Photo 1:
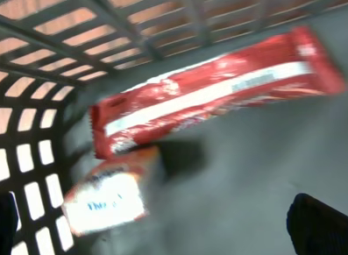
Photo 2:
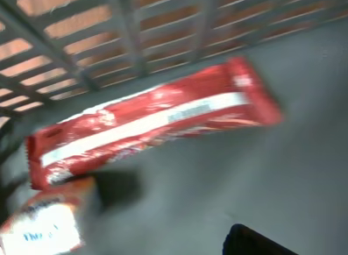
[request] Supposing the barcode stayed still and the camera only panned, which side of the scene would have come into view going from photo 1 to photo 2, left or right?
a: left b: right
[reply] b
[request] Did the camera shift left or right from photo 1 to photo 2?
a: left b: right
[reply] b
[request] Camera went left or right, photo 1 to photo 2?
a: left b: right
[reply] b
